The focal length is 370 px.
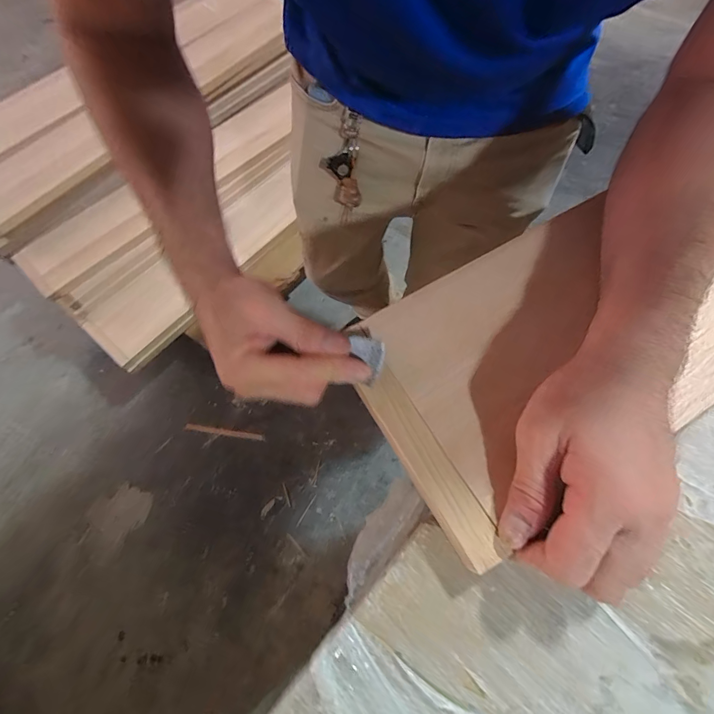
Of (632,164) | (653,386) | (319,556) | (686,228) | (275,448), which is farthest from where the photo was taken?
(275,448)

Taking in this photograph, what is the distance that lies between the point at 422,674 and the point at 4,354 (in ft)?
4.77

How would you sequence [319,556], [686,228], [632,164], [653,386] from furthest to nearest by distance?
1. [319,556]
2. [632,164]
3. [686,228]
4. [653,386]

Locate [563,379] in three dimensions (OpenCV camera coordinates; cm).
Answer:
(12.0, 1.3, 21.7)

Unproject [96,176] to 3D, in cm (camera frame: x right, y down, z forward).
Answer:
(-70.6, -48.9, 101.3)

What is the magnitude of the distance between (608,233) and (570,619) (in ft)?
0.85

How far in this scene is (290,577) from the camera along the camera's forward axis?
0.92 meters

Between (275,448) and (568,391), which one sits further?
(275,448)

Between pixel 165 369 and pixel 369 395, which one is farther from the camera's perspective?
pixel 165 369

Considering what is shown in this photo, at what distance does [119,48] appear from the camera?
288 millimetres

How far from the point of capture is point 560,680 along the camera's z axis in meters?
0.21

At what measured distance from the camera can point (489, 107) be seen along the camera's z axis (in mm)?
410

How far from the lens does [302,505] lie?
3.231 ft

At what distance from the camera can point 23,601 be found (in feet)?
3.06

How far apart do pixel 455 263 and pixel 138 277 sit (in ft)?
2.77

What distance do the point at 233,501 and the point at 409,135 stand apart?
939 millimetres

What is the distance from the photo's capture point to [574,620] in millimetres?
225

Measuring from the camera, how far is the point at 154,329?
97.5 centimetres

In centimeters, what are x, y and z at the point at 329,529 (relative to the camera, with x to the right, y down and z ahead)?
(-6.9, 44.1, 95.7)

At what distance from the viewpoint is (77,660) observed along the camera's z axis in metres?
0.88

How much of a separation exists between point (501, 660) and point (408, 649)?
0.179ft

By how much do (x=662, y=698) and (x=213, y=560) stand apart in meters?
0.97
